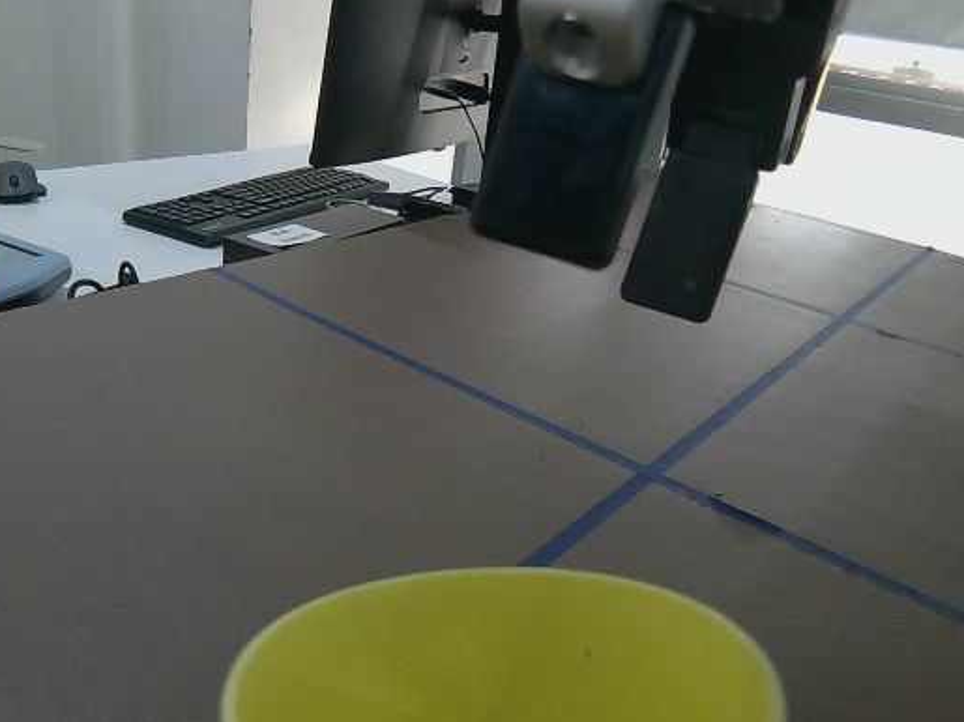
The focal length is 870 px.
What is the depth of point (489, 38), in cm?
111.7
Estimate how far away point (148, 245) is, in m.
1.016
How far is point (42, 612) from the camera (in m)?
0.346
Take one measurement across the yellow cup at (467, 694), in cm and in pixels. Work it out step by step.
True span ≈ 8.5 cm
Edges: (223, 694), (781, 694)
Span in the image = 781 - 223 = 558 px
